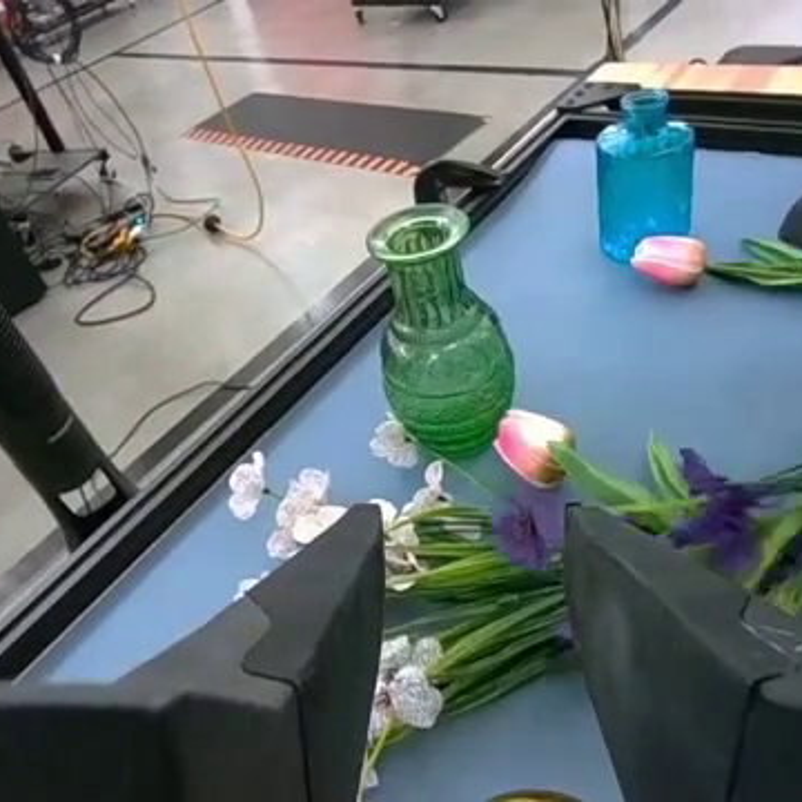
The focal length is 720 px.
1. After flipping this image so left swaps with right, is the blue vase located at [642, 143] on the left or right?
left
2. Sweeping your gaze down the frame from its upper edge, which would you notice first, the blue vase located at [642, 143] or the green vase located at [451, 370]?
the blue vase
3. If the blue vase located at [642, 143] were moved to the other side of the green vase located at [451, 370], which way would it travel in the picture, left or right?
left
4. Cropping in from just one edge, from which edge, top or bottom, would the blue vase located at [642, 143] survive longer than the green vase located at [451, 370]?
bottom
